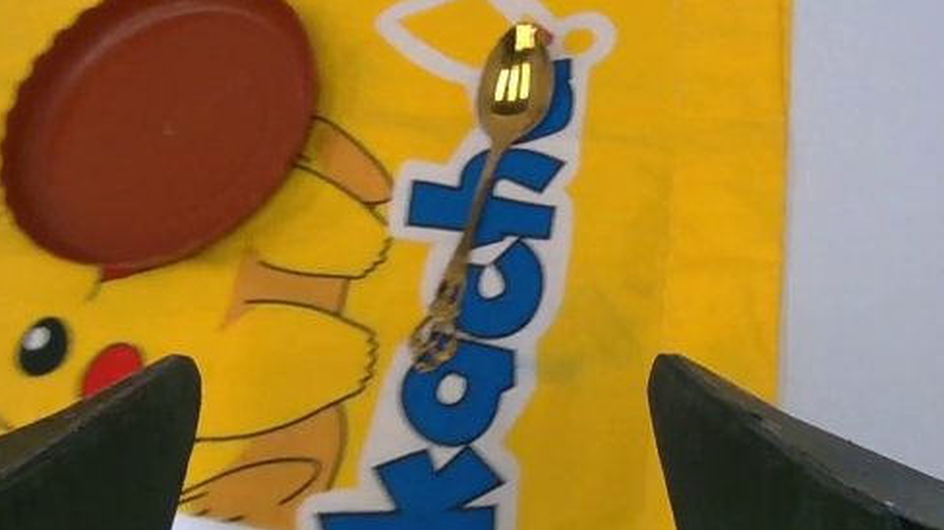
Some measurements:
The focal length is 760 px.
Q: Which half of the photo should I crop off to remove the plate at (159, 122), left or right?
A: Left
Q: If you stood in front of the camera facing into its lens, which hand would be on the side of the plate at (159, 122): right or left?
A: Right
